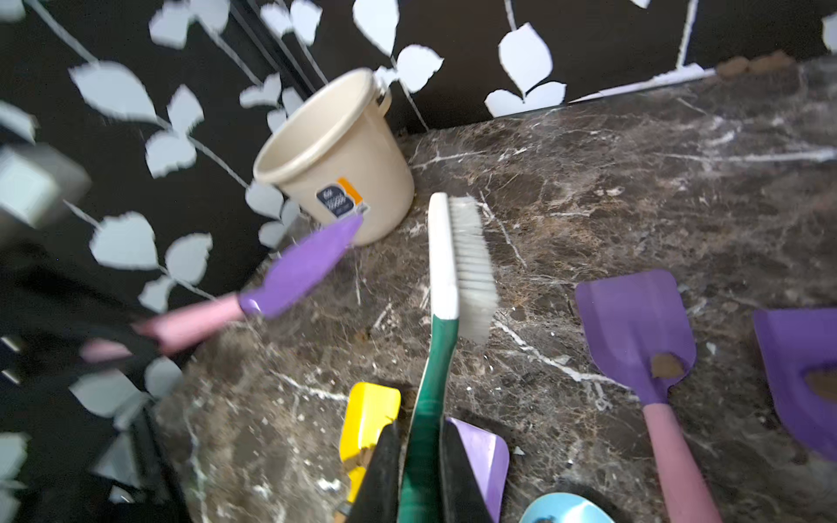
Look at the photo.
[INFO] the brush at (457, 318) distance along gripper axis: 1.4 inches
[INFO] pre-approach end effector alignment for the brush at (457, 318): right by 0.7 inches, then up by 0.7 inches
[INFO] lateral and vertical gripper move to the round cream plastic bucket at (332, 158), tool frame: left by 4.2 inches, then up by 1.5 inches
